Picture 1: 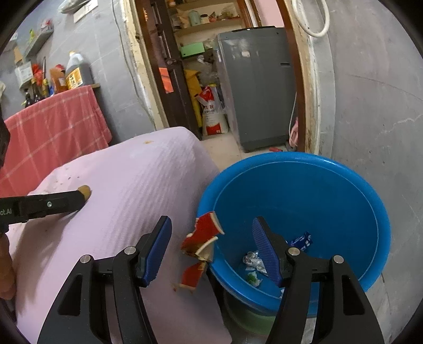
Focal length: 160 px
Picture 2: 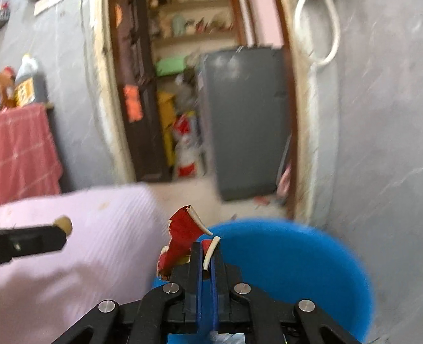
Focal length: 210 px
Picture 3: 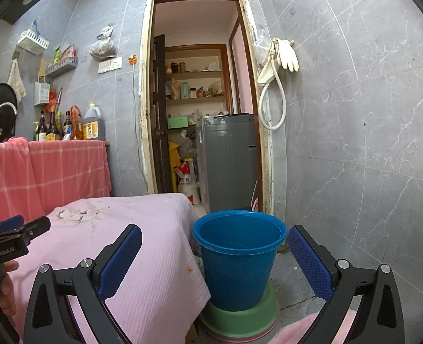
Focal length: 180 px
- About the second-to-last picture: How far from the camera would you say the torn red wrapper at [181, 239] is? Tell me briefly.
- The camera is 121 mm from the torn red wrapper at [181, 239].
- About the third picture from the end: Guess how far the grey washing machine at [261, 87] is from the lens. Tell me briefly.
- It's about 877 mm away.
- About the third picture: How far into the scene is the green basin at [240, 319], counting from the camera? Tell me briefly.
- The green basin at [240, 319] sits about 421 mm away.
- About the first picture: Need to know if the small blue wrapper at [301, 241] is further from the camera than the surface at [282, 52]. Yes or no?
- No.
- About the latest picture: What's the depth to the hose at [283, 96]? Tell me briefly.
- It's roughly 850 mm from the lens.
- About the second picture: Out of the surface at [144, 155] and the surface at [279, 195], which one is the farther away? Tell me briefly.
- The surface at [144, 155] is further away.
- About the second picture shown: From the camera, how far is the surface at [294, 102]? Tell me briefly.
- Roughly 745 mm.
